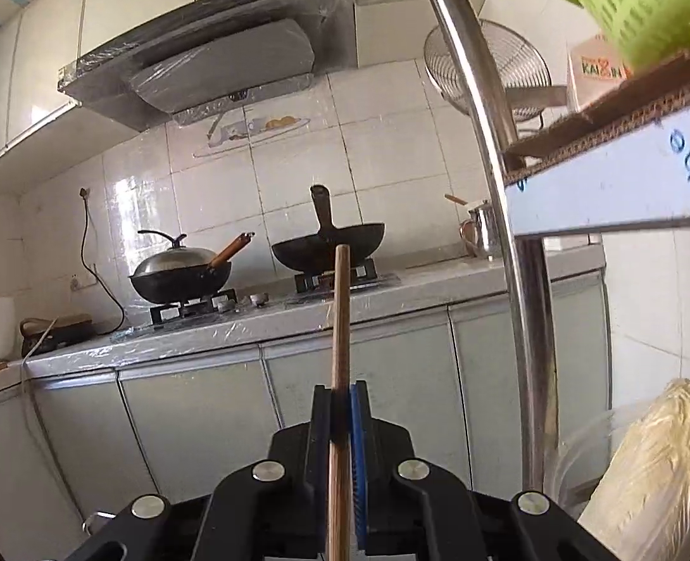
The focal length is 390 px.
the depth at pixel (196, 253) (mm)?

1060 millimetres

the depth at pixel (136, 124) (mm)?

1264 millimetres

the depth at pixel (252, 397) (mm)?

794 millimetres

